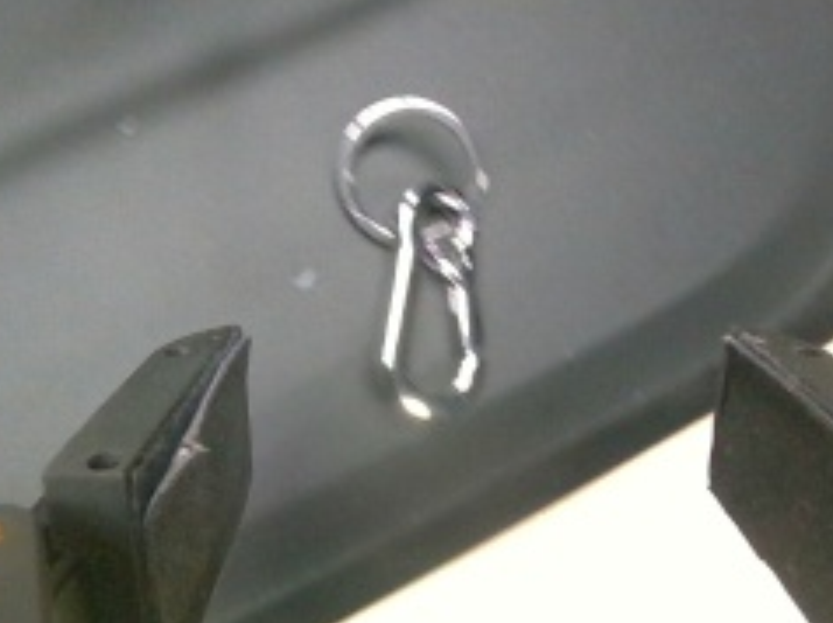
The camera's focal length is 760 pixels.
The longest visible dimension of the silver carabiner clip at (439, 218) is 2.0 inches.
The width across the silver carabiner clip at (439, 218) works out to 0.7 inches.
